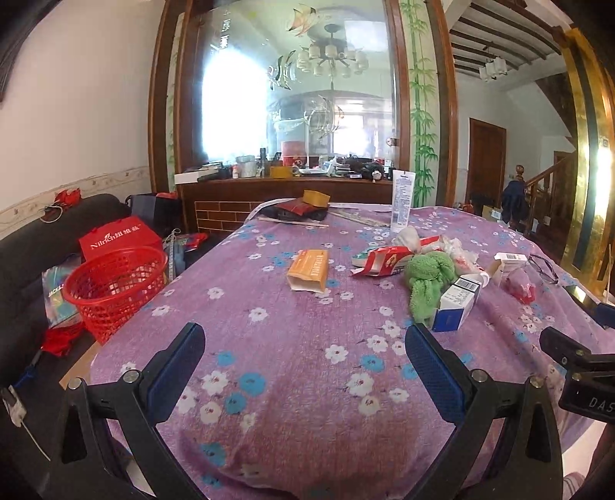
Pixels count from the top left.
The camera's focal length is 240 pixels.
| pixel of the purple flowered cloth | (292, 346) |
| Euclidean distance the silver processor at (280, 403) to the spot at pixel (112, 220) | Not visible |
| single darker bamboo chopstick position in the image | No single darker bamboo chopstick in view |
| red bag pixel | (119, 237) |
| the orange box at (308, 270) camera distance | 13.0 inches |
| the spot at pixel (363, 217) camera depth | 27.1 inches |
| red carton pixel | (384, 260) |
